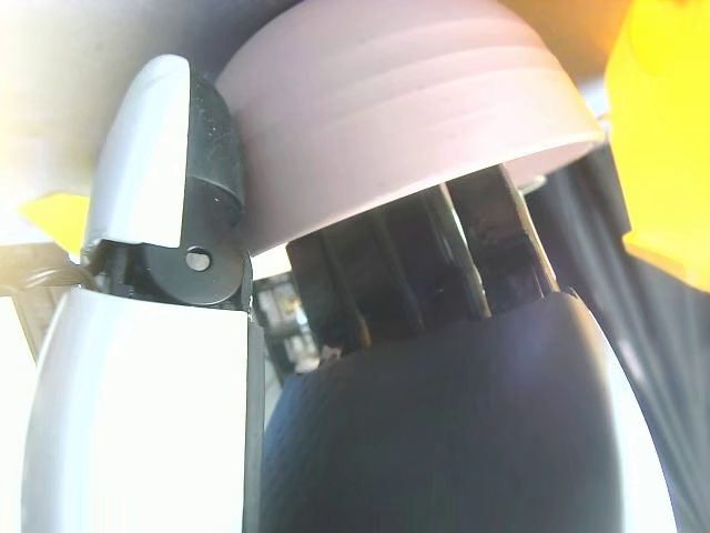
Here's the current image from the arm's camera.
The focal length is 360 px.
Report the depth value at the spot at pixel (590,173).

It's roughly 76.0 centimeters from the lens.

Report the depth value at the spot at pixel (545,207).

It's roughly 80.3 centimeters from the lens.

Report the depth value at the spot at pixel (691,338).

It's roughly 71.6 centimeters from the lens.

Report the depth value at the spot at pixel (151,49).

It's roughly 11.8 centimeters from the lens.

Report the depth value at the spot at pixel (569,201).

It's roughly 78.2 centimeters from the lens.

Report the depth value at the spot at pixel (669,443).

It's roughly 75.1 centimeters from the lens.

